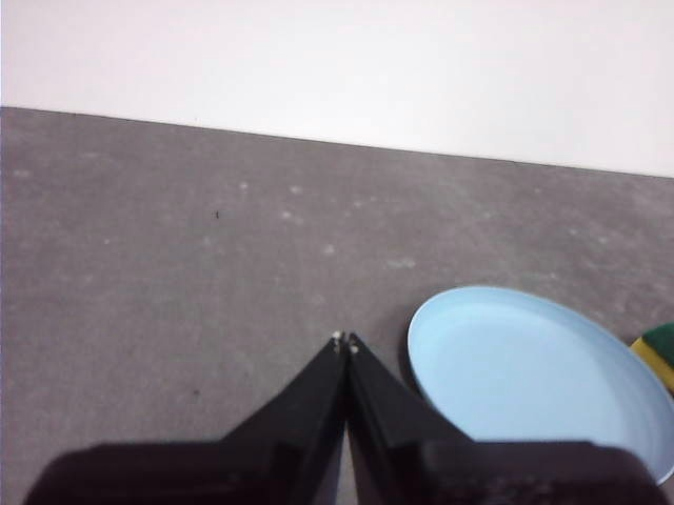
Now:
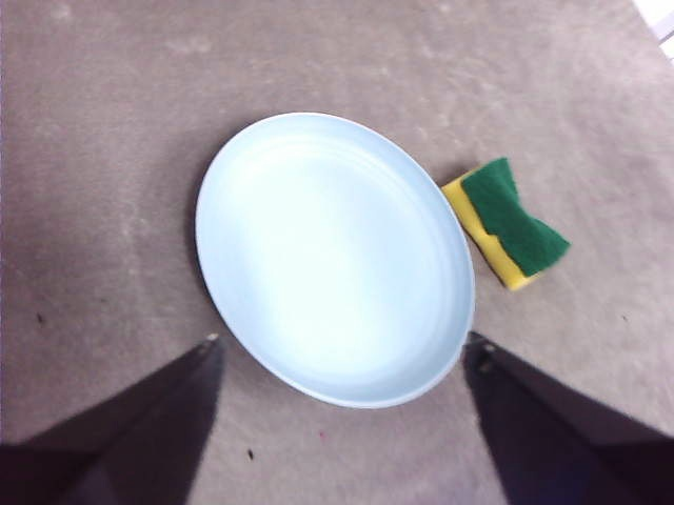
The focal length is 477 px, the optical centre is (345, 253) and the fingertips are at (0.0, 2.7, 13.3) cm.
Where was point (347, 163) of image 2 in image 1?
[527, 325]
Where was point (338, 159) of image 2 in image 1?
[519, 322]
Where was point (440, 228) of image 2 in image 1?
[627, 370]
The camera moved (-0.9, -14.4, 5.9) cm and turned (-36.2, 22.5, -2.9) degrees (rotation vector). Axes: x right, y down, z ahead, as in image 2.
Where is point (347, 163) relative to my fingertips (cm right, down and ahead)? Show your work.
Same point in image 1: (527, 325)
Lens distortion: small
Without the rotation = (527, 325) rotated by (36.2, -22.5, 2.9) degrees = (338, 10)
Parallax in y = 10 − 163 = -153 px
Pixels from centre = 10 − 253 = -243 px
Depth = (focal length × move down − pixels from centre × move ahead) / parallax = (477 × (-14.4) − (-243) × 5.9) / (-153) = (-6868.8 − (-1433.7)) / (-153) = -5435.1 / (-153) = 35.5 cm
Right of the camera = (x − centre x) × depth / focal length = (347 − 345) × 35.5 / 477 = 0.1 cm
Down from the camera = (y − centre y) × depth / focal length = (163 − 253) × 35.5 / 477 = -6.7 cm
Offset = (right, down, depth) − fingertips = (0.1, -6.7, 35.5) − (0.0, 2.7, 13.3) = (0.1, -9.4, 22.2) cm
Between the fingers? no
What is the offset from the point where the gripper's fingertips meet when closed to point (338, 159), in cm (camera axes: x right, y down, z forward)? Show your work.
Same point in image 1: (519, 322)
Lens distortion: small
Without the rotation = (519, 322) rotated by (36.2, -22.5, 2.9) degrees = (331, 6)
Parallax in y = 6 − 159 = -153 px
Pixels from centre = 6 − 253 = -247 px
Depth = (focal length × move down − pixels from centre × move ahead) / parallax = (477 × (-14.4) − (-247) × 5.9) / (-153) = (-6868.8 − (-1457.3)) / (-153) = -5411.5 / (-153) = 35.4 cm
Right of the camera = (x − centre x) × depth / focal length = (338 − 345) × 35.4 / 477 = -0.5 cm
Down from the camera = (y − centre y) × depth / focal length = (159 − 253) × 35.4 / 477 = -7.0 cm
Offset = (right, down, depth) − fingertips = (-0.5, -7.0, 35.4) − (0.0, 2.7, 13.3) = (-0.5, -9.7, 22.1) cm
Between the fingers? no
